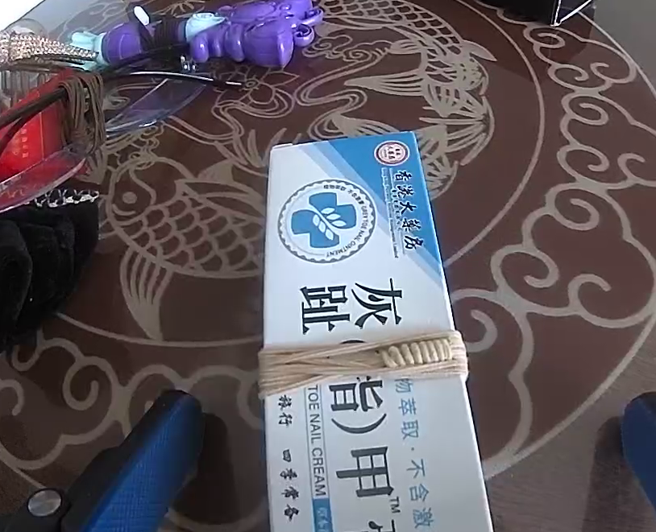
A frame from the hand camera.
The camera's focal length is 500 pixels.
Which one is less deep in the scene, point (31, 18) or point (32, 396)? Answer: Point (32, 396).
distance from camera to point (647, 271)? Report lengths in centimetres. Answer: 12 centimetres.
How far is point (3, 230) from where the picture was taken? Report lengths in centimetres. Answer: 12 centimetres.
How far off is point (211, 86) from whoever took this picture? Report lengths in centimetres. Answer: 20 centimetres.
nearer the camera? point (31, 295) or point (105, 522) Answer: Point (105, 522).
